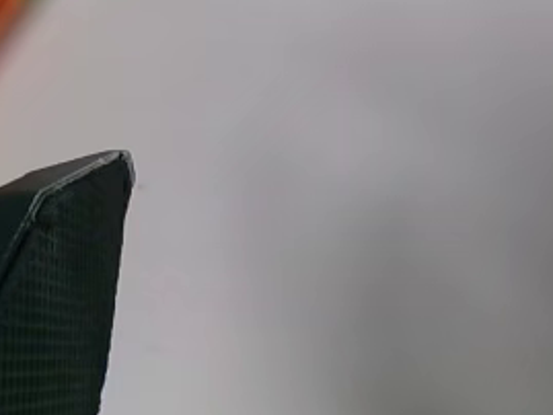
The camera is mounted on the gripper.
I want to know how far point <25, 266> is from the camera.
7.2 centimetres
Which would the camera see as farther away: point <342, 399> or point <112, 303>?
point <342, 399>
how far is point <381, 245> from point <342, 399> in real life
3.7 centimetres
Estimate the camera's range to point <132, 120>.
21.9 centimetres
Okay, point <19, 7> versus point <426, 327>: which one's closer to the camera?
point <426, 327>
